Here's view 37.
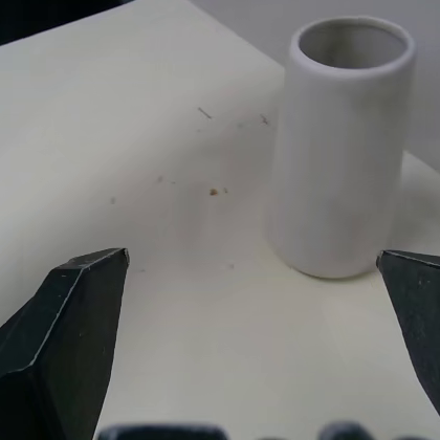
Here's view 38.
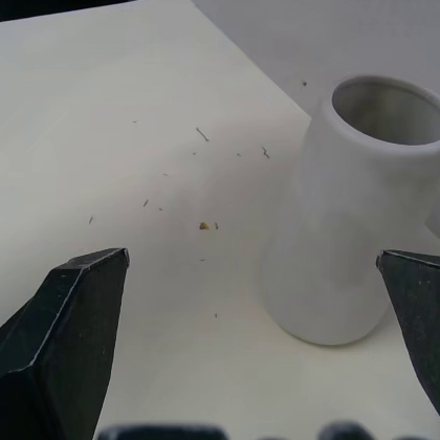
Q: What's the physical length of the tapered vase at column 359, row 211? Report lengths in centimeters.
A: 15.1
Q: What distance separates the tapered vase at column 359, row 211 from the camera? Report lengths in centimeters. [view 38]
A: 18.4
